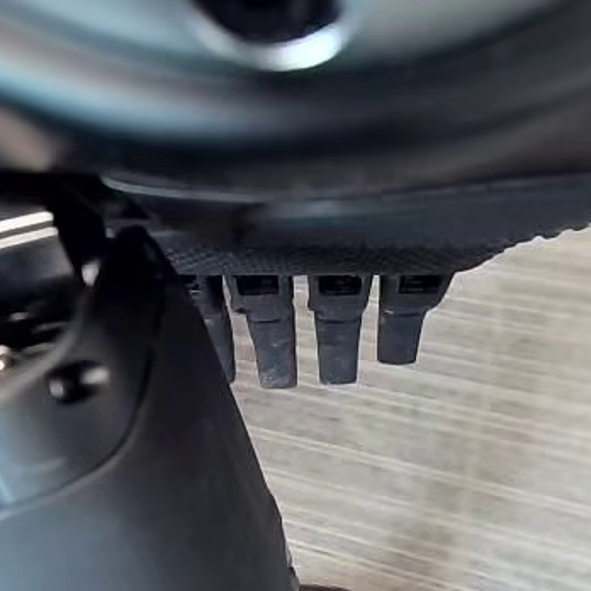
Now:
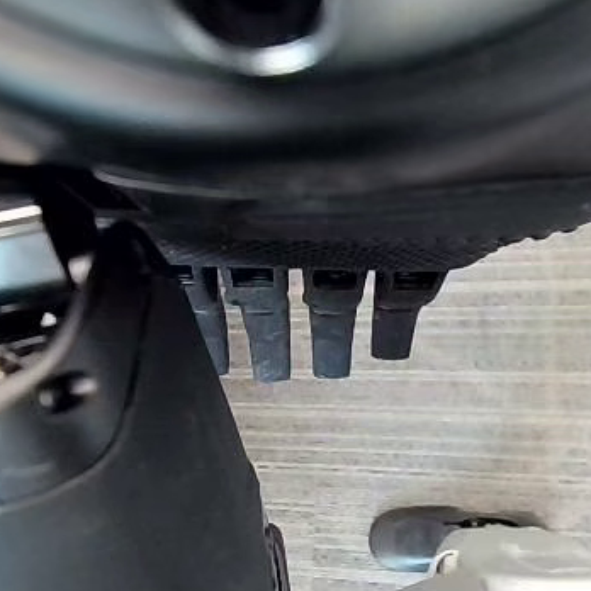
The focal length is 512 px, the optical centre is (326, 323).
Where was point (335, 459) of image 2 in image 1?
hidden
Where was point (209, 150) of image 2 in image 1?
on the gripper
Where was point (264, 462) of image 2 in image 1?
hidden
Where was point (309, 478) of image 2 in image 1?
hidden
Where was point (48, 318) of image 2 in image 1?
moved
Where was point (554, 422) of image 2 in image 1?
[463, 527]
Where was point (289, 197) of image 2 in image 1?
on the gripper
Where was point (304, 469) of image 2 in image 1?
hidden
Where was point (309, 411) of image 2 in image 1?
hidden
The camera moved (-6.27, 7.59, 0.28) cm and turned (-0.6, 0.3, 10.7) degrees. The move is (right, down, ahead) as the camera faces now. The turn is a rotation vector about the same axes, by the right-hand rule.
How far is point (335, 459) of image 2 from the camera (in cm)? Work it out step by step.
Same point in image 1: hidden, so can't triangulate
Depth by eye ≈ 58.3 cm
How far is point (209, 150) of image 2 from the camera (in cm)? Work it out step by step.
Same point in image 1: it moves with the camera, so can't triangulate
Depth by eye ≈ 5.3 cm
